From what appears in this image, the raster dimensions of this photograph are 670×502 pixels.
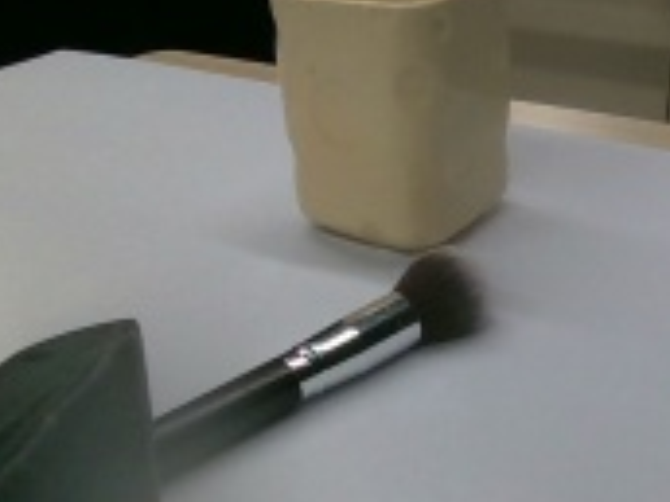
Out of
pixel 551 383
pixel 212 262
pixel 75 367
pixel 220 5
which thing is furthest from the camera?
pixel 220 5

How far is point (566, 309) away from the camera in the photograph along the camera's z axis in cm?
31.9

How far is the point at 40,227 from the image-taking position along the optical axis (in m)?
0.439

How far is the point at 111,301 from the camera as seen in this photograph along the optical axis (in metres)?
0.364

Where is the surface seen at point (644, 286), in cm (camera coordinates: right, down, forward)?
(12.5, 1.4, 32.8)

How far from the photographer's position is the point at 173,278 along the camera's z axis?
1.234 ft

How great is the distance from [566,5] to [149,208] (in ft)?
4.293

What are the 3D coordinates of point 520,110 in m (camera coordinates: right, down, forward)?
(0.132, -0.100, 0.595)

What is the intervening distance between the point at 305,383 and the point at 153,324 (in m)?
0.089

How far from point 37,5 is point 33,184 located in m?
1.105

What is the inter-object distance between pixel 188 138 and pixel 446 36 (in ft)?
0.798

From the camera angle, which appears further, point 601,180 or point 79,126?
point 79,126

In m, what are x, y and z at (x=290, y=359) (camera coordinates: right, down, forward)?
(-0.014, 0.036, 0.283)

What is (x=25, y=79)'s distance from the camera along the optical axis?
685 mm

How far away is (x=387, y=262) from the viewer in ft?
1.212

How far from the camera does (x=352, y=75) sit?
0.340 m

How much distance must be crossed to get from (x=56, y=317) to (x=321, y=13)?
159 millimetres

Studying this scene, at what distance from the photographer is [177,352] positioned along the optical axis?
12.78 inches

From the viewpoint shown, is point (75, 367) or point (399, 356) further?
point (399, 356)

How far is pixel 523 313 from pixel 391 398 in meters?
0.070

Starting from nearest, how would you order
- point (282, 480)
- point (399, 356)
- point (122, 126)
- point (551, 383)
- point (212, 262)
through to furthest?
point (282, 480), point (551, 383), point (399, 356), point (212, 262), point (122, 126)

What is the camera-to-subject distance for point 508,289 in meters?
0.336
